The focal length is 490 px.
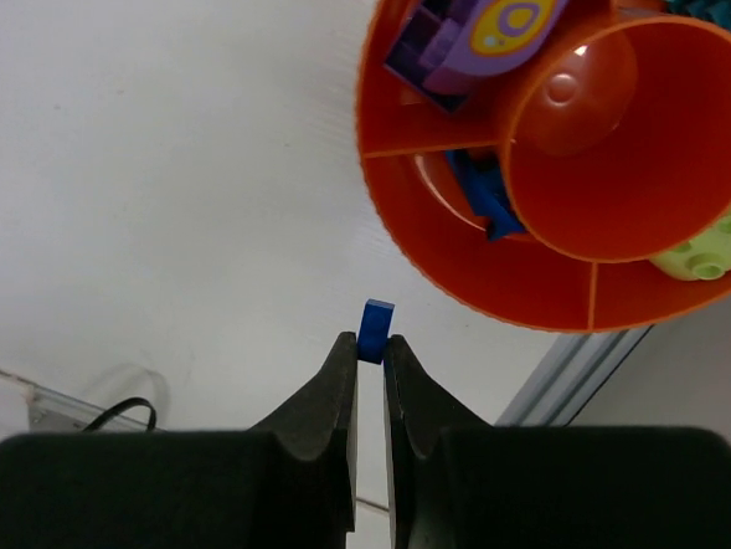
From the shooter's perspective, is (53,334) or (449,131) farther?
(53,334)

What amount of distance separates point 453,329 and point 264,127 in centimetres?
15.9

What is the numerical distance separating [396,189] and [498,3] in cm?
7.8

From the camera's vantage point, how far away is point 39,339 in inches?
14.22

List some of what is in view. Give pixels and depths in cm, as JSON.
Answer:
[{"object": "orange bowl", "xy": [408, 216], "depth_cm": 18.6}, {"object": "lime brick", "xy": [719, 247], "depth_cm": 15.3}, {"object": "blue brick", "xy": [374, 328], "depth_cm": 13.6}, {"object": "purple cup", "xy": [452, 36], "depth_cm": 12.6}]

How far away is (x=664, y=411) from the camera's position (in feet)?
0.938

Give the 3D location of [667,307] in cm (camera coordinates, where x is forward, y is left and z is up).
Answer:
(17.1, -10.8, -1.2)

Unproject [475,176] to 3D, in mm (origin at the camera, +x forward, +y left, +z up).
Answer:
(199, -45, 40)

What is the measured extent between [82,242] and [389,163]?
0.743 feet

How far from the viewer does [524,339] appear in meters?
0.294

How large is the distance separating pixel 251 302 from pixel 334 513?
0.798 ft

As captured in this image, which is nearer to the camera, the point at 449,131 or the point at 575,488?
the point at 575,488

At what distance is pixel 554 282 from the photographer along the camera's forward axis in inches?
7.52

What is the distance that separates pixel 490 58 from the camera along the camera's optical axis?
0.123 metres

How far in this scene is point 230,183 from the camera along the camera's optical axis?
27.1 centimetres

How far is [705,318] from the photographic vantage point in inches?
10.89

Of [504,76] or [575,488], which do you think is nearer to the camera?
[575,488]

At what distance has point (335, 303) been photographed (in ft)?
0.992
